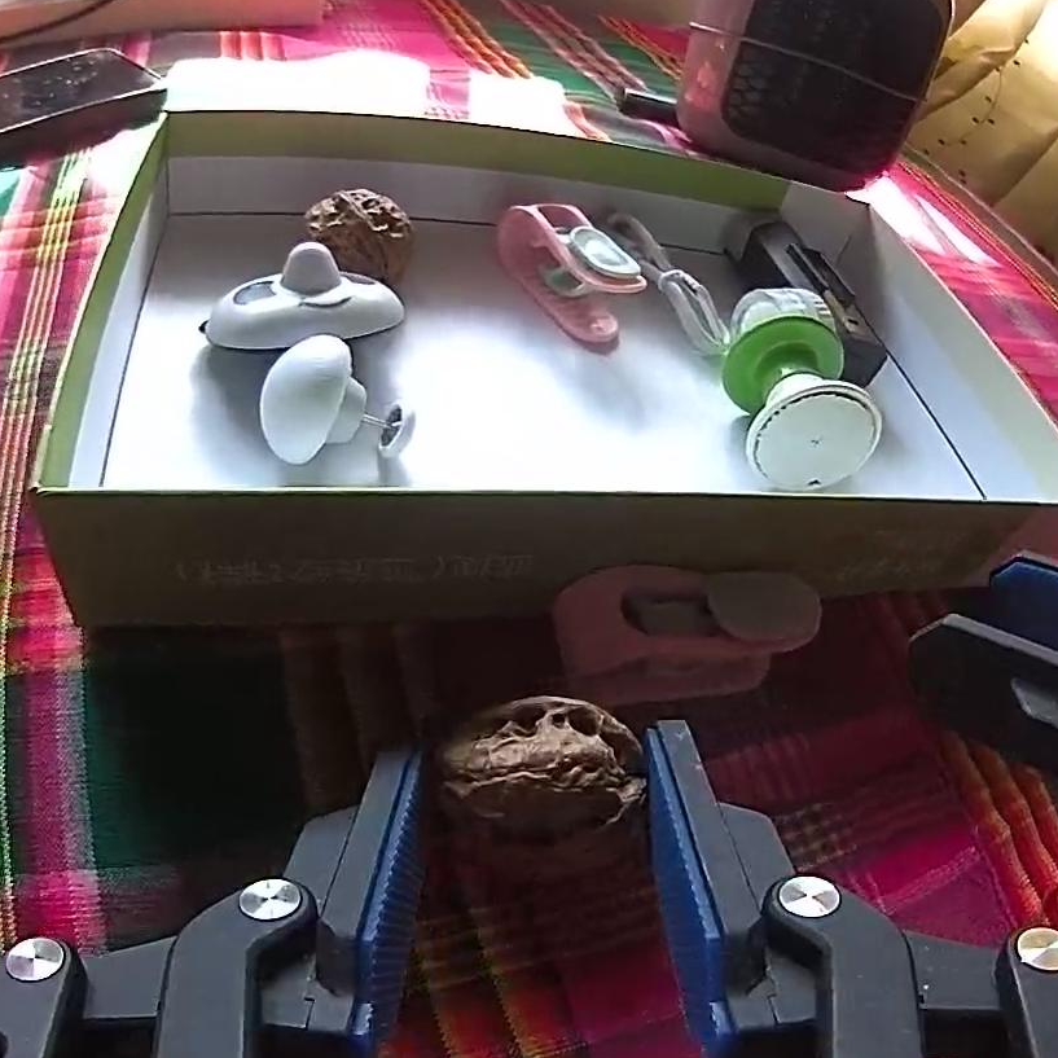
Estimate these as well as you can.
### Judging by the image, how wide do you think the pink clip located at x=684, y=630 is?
2.3 cm

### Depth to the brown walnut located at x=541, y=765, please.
10.5 cm

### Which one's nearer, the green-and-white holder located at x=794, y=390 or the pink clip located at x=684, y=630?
the pink clip

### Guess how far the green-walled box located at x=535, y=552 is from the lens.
13.1 cm

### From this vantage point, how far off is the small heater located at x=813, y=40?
28.2 cm

